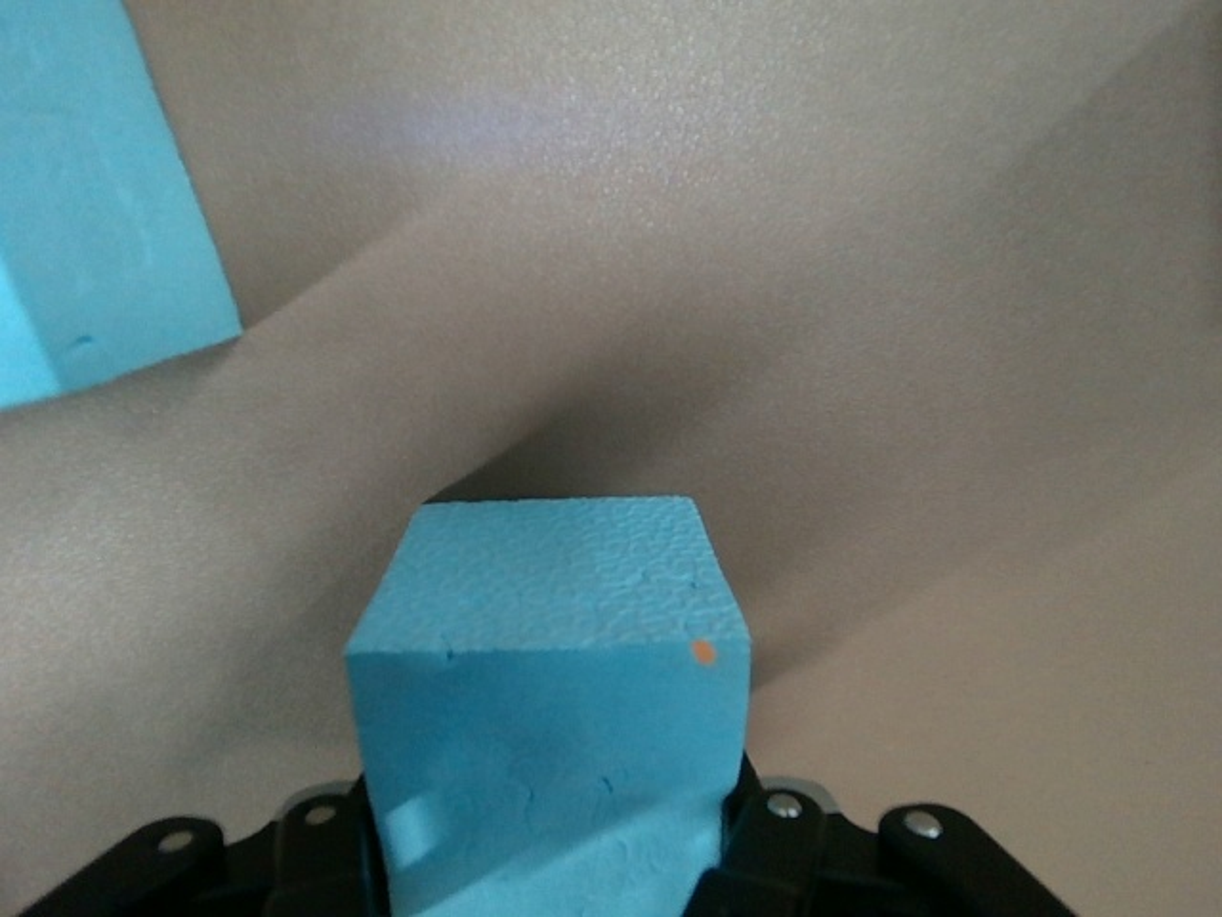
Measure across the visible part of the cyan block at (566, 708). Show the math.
Actual size: about 5.8 cm
Edges: (355, 713), (744, 704)
Size in pixels = sqrt((744 - 355)^2 + (713 - 704)^2) = 389 px
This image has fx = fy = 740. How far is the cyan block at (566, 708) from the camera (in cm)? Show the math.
Distance = focal length * actual size / size in pixels = 740 * 5.8 / 389 = 11.0 cm
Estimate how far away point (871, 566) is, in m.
0.172
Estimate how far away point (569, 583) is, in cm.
12.5
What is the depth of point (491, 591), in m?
0.122
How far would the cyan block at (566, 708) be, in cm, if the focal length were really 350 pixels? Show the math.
Distance = focal length * actual size / size in pixels = 350 * 5.8 / 389 = 5.2 cm
